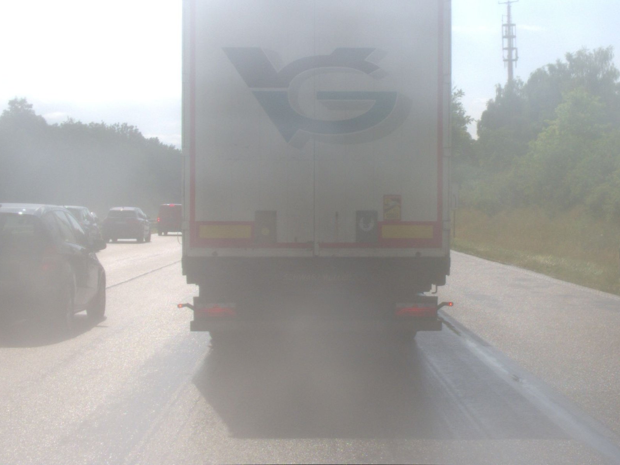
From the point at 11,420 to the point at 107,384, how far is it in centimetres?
221

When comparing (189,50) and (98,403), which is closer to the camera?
(98,403)

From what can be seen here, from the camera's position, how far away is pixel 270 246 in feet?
40.5

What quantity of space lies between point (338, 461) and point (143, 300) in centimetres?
447

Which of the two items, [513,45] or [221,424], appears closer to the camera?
[221,424]

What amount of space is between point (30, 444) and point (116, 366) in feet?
12.3

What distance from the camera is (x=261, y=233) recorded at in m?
12.3

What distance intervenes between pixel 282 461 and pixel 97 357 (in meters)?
5.72

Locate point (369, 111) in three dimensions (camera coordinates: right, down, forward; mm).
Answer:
(557, -1122, 12340)

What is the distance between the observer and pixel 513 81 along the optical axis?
12.2 metres

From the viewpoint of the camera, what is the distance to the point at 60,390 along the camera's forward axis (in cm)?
1117

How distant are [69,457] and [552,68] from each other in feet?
19.6

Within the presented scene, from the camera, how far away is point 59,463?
7951mm

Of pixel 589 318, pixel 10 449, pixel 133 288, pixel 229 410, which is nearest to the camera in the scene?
pixel 10 449

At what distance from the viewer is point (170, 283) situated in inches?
482

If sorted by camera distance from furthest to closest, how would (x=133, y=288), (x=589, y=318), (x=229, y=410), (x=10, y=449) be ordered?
1. (x=589, y=318)
2. (x=133, y=288)
3. (x=229, y=410)
4. (x=10, y=449)

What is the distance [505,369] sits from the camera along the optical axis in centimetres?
1271

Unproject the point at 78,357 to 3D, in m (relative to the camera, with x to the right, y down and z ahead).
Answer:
(-2.31, 1.24, 13.28)

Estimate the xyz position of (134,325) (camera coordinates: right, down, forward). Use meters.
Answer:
(-1.61, 0.85, 12.23)

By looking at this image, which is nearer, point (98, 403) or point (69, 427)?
point (69, 427)

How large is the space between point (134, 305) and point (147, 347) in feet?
1.31

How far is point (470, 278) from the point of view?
12.3 metres

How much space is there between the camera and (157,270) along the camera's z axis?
12280 mm
